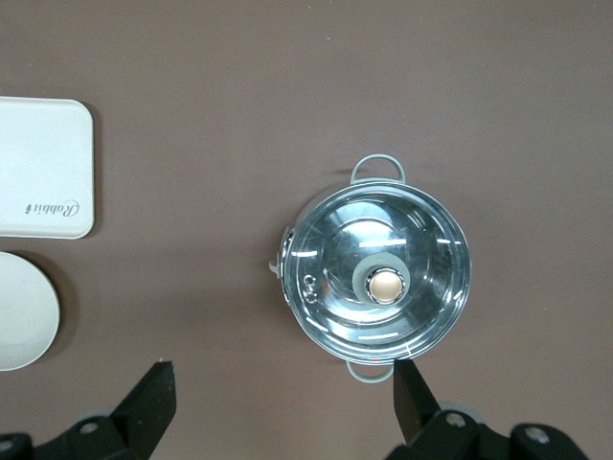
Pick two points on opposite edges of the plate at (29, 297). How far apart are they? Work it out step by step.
Real size ~ 16.8 cm
Edges: (29, 262), (29, 363)
Size in pixels = 363 - 262 = 101 px
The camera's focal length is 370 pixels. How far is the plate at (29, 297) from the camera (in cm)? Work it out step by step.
Depth = focal length * real size / size in pixels = 370 * 16.8 / 101 = 61.5 cm
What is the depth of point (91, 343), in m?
0.623
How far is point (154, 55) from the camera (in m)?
0.578
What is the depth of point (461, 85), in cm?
58.3
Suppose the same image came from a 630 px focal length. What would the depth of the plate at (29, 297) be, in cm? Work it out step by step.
Depth = focal length * real size / size in pixels = 630 * 16.8 / 101 = 104.8 cm
